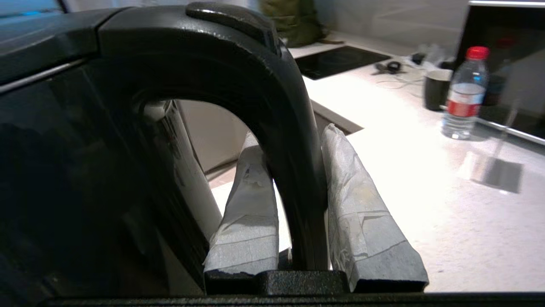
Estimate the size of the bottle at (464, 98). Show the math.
Real size ~ 21.9 cm
Endpoints: (455, 138), (478, 46)
Size in the image = sqrt((478 - 455)**2 + (138 - 46)**2) = 95 px
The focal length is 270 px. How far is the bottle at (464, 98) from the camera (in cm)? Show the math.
Distance from the camera = focal length * real size / size in the image = 270 * 21.9 / 95 = 62.2 cm
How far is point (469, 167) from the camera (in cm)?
58.0
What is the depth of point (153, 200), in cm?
10.5
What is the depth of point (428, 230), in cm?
45.5
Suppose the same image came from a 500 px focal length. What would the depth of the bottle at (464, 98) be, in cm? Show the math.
Distance from the camera = focal length * real size / size in the image = 500 * 21.9 / 95 = 115.3 cm
